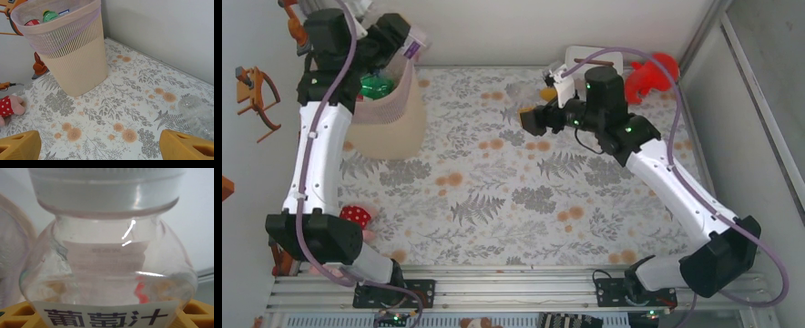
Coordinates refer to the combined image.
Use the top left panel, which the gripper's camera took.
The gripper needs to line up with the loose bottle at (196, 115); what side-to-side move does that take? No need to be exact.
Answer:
right: 0.29 meters
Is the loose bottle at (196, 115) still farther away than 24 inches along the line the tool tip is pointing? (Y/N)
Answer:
N
